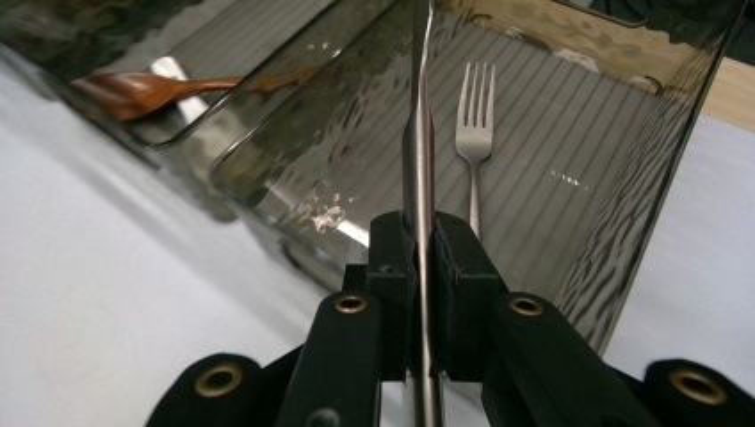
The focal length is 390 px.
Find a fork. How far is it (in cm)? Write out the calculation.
Position in the image: (476, 112)
Endpoints: (457, 148), (491, 149)
Apparent span = √((491 − 457)² + (149 − 148)²) = 34 px
Physical span ≈ 2.1 cm
Distance from the camera = focal length × physical span / apparent span = 390 × 2.1 / 34 = 24.1 cm
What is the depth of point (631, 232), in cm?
15.7
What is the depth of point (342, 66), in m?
0.196
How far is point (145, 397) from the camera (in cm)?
18.8
